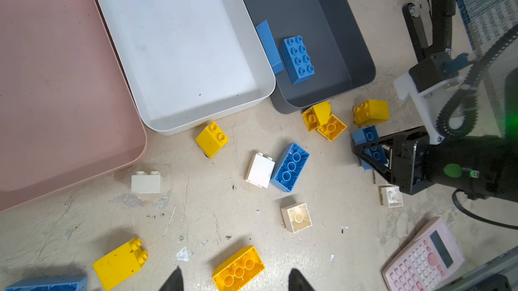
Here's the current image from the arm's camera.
Operator: If the left and right halves of the photo were swapped, would the pink calculator end up in the right half?
Robot: no
Operator: Counting items across the picture from one side, which side, left or right, should you count from for the blue brick located at (293, 51) to be counted after the pink calculator?
Robot: right
Operator: Someone who gets it right says the blue brick located at (293, 51) is on which side of the gripper in the camera view, left or right?
Robot: right
